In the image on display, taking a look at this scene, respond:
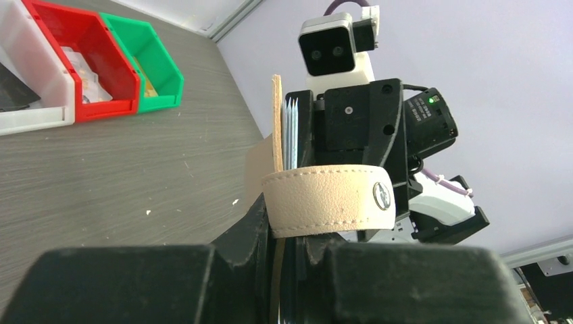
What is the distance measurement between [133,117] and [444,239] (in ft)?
2.027

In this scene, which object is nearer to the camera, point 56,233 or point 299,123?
point 299,123

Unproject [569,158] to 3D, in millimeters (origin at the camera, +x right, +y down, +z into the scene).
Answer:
(655, -13, 669)

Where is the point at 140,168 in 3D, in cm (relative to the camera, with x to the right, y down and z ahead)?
(-26.7, 0.8, 53.3)

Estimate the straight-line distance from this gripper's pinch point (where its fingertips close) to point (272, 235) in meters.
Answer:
0.044

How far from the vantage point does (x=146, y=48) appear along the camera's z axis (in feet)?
2.067

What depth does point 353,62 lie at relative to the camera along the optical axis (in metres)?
0.235

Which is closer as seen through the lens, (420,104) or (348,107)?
(348,107)

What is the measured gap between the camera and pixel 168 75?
2.072ft

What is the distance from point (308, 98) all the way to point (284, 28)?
2.613 ft

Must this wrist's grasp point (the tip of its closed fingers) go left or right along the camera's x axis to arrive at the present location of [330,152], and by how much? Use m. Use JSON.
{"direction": "right", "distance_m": 0.038}

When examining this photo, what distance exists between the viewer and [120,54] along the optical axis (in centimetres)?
51.1

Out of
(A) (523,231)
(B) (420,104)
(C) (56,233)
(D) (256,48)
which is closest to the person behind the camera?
(B) (420,104)

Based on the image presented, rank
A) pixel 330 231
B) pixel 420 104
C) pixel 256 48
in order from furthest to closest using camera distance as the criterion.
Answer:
1. pixel 256 48
2. pixel 420 104
3. pixel 330 231

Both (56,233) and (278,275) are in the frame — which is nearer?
(278,275)

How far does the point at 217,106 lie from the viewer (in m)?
0.836

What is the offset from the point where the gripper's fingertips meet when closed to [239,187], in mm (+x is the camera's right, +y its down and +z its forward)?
(-117, 42, 597)

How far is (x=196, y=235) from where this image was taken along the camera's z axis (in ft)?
1.864

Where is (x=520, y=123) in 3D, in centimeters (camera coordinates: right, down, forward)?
(56.7, -9.9, 69.8)

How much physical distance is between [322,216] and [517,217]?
0.855 metres

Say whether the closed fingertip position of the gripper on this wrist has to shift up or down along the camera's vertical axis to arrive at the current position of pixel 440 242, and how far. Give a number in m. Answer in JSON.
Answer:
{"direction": "down", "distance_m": 0.118}

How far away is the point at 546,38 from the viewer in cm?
66.1

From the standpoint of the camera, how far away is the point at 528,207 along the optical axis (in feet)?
2.336

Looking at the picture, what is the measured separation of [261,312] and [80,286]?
0.063 meters

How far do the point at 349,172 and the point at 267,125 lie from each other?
35.28 inches

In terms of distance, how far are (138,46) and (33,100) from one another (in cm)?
26.6

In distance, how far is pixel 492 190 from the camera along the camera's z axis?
2.421 ft
